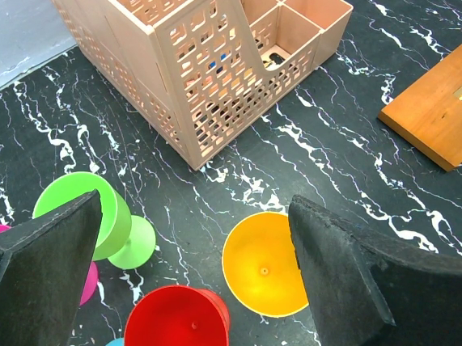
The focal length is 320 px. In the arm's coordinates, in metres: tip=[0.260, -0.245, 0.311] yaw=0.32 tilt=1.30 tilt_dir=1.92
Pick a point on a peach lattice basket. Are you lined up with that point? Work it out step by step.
Peach lattice basket: at (201, 44)
Spot straight below the gripper: (217, 269)
Error right in the picture ≈ -0.002 m
Error up in the picture ≈ 0.165 m
Picture right, in the arm's axes = (cos(yaw), sin(yaw)) = (cos(0.32), sin(0.32)) = (0.949, 0.315)
Picture up, in the arm's axes = (-sin(yaw), cos(yaw)) = (-0.315, 0.949)
Move = error right × picture right + error up × picture up = -0.002 × (0.949, 0.315) + 0.165 × (-0.315, 0.949) = (-0.054, 0.156) m
Goal = tip + move = (0.260, -0.245) + (-0.054, 0.156) = (0.206, -0.089) m
Length of the move = √((-0.054)² + 0.156²) = 0.165 m
Lined up (within 0.02 m)? 0.165 ≥ 0.02, so no
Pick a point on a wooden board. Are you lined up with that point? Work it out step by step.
Wooden board: at (425, 115)
Spot straight below the gripper: (217, 269)
Error right in the picture ≈ 0.298 m
Error up in the picture ≈ 0.201 m
Picture right, in the arm's axes = (cos(yaw), sin(yaw)) = (cos(0.32), sin(0.32)) = (0.949, 0.315)
Picture up, in the arm's axes = (-sin(yaw), cos(yaw)) = (-0.315, 0.949)
Move = error right × picture right + error up × picture up = 0.298 × (0.949, 0.315) + 0.201 × (-0.315, 0.949) = (0.219, 0.285) m
Goal = tip + move = (0.260, -0.245) + (0.219, 0.285) = (0.479, 0.040) m
Length of the move = √(0.219² + 0.285²) = 0.359 m
Lined up (within 0.02 m)? 0.359 ≥ 0.02, so no
